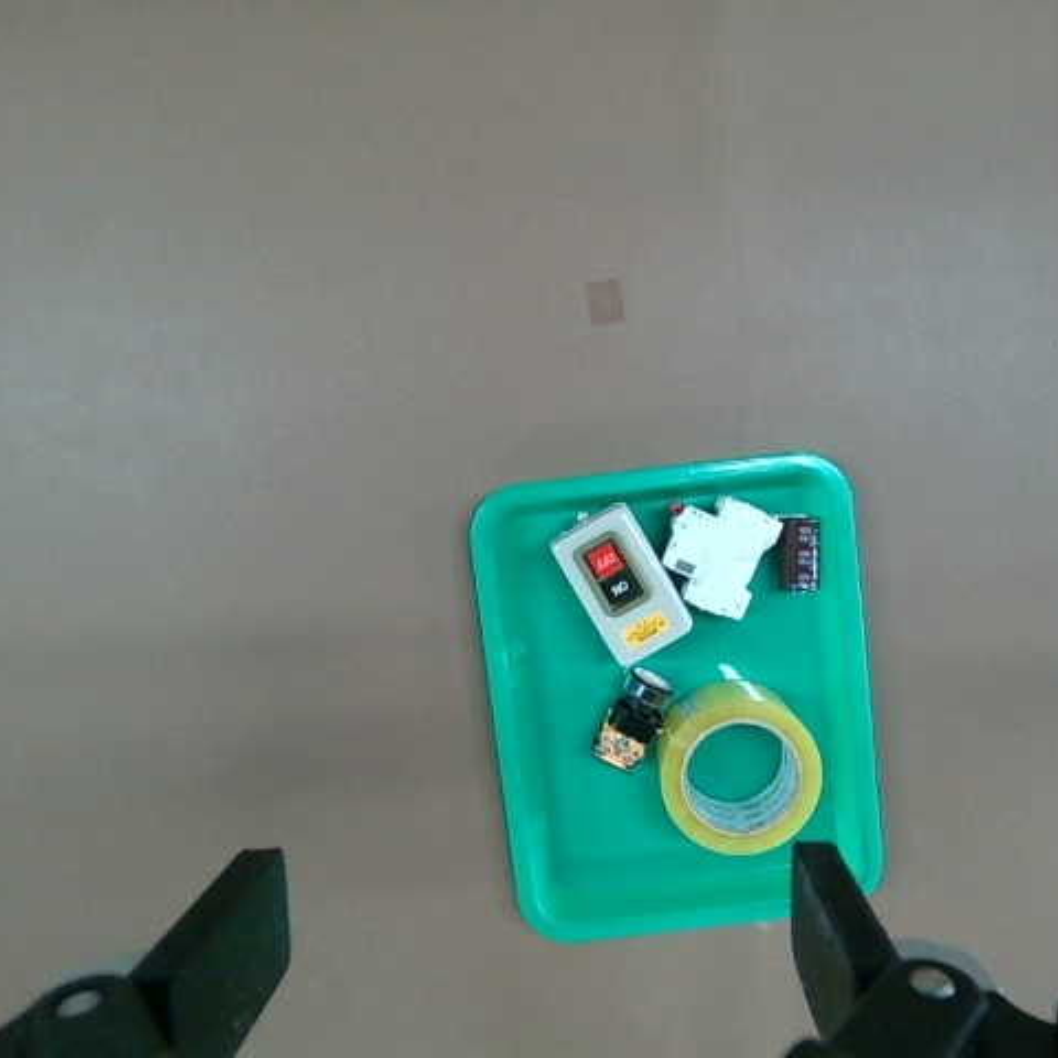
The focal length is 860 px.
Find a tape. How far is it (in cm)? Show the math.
Position in the image: (754, 825)
Opposite edges: (685, 698), (786, 840)
Size in the image = √((786 - 685)² + (840 - 698)²) = 174 px
Physical size ≈ 11.8 cm
Distance = focal length × physical size / size in the image = 860 × 11.8 / 174 = 58.3 cm
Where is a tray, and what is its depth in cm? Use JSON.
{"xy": [602, 865], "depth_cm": 63.7}
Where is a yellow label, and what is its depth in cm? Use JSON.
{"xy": [657, 622], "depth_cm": 57.0}
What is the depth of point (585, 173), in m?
0.588
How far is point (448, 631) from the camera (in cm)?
61.9
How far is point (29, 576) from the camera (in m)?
0.613
